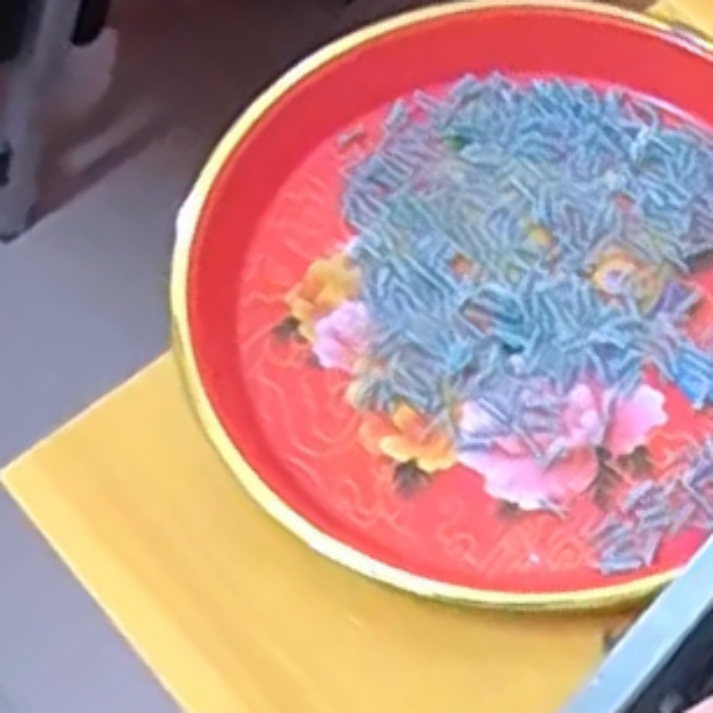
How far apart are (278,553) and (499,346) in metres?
0.106

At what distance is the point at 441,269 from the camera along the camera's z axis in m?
0.461

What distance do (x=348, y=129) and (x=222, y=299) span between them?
3.40 inches

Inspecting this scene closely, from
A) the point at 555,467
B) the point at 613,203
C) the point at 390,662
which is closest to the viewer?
the point at 390,662

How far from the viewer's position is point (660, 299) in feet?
1.476

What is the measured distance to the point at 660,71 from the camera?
1.603 feet

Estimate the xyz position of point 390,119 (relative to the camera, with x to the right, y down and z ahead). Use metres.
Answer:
(0.013, -0.086, 0.498)

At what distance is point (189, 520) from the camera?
0.399 metres

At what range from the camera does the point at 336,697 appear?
1.252 ft

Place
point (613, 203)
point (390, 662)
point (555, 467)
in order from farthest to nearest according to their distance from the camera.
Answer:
1. point (613, 203)
2. point (555, 467)
3. point (390, 662)

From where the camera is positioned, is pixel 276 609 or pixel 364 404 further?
pixel 364 404

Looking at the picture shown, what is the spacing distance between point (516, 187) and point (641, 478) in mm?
119

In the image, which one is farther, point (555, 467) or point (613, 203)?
point (613, 203)

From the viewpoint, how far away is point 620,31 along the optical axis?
486mm

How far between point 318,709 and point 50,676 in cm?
58.7

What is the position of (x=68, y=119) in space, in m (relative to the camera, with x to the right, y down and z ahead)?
(-0.251, -0.209, 1.249)

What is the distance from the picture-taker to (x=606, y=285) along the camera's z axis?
45.4cm

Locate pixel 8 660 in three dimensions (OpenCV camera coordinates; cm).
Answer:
(-22.9, 20.2, 94.0)

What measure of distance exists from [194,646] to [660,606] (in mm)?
129

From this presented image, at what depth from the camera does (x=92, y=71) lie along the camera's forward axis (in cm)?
122.9

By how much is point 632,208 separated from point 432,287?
0.251ft

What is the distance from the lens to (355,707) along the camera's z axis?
1.251 feet

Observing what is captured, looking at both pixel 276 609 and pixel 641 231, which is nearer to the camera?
pixel 276 609
